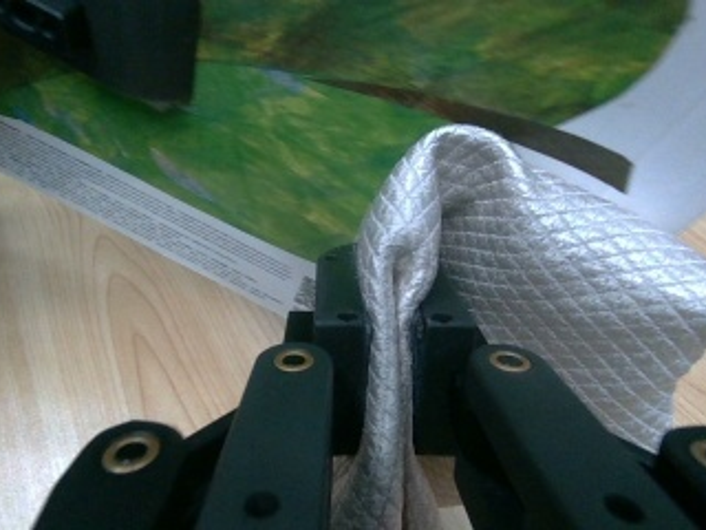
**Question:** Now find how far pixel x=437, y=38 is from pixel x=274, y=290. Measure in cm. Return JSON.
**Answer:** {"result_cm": 8.7}

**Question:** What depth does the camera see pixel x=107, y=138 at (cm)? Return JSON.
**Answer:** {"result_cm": 11.8}

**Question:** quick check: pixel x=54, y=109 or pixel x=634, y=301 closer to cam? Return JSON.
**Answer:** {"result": "pixel x=634, y=301"}

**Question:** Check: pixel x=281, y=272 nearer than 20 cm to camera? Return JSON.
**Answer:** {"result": true}

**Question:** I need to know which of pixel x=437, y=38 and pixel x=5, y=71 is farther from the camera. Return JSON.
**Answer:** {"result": "pixel x=5, y=71"}

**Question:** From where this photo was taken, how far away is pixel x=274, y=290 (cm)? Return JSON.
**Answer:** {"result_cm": 14.1}

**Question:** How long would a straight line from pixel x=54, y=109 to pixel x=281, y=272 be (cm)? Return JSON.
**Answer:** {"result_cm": 7.2}

